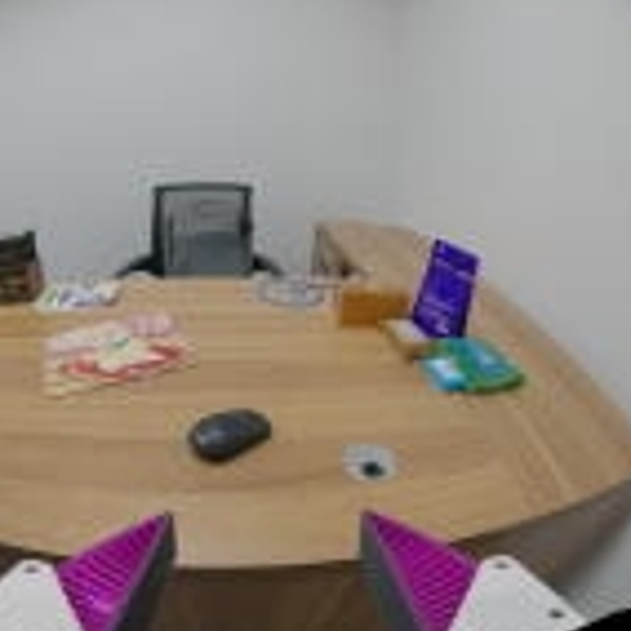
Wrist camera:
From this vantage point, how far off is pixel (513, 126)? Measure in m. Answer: about 1.06 m
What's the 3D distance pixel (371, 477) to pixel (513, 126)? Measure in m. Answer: about 1.21 m
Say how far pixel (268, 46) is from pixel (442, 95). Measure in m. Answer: about 0.89 m
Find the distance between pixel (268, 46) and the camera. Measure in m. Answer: about 1.63 m
